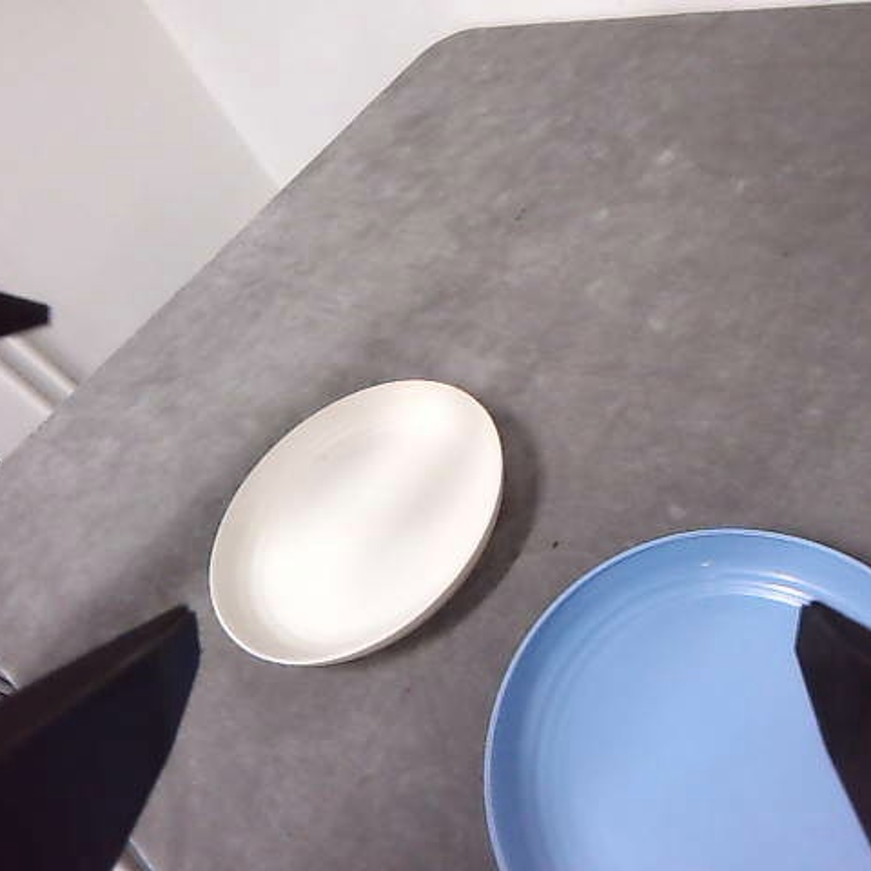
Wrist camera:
(1) What left/right and up/down correction puts the blue plate at (654, 743) dead ahead of the jaws?
Solution: 6.7 cm to the right, then 18.2 cm down
(2) How far left or right of the fingertips is the white plate at (363, 518)?
Solution: 8.4 cm to the left
(3) Determine if the end effector, advanced 86 cm along its pointing direction, would still be short of the white plate at (363, 518).
Solution: no
